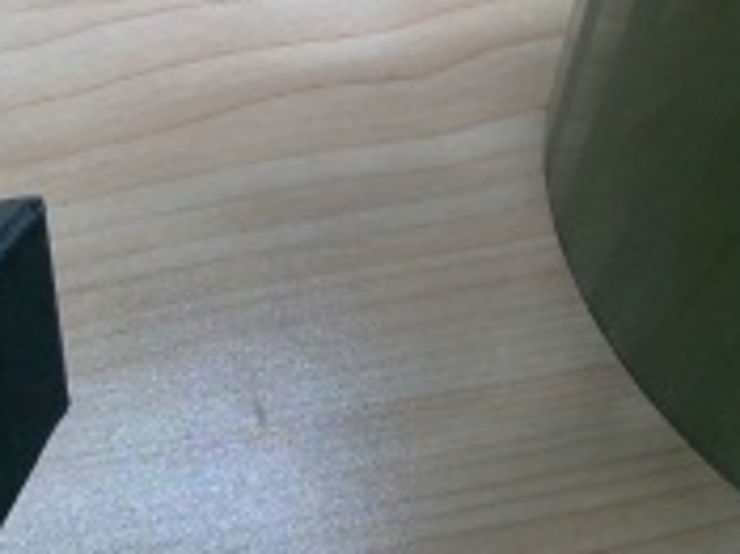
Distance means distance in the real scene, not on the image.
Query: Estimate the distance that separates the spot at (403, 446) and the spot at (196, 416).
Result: About 33 mm.
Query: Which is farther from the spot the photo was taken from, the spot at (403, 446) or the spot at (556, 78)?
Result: The spot at (556, 78).
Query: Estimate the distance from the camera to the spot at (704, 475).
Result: About 150 mm.
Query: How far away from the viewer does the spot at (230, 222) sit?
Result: About 167 mm.
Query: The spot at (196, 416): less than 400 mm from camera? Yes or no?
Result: Yes.
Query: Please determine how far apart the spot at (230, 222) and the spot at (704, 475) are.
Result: About 92 mm.
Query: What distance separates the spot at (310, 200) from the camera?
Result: About 171 mm.
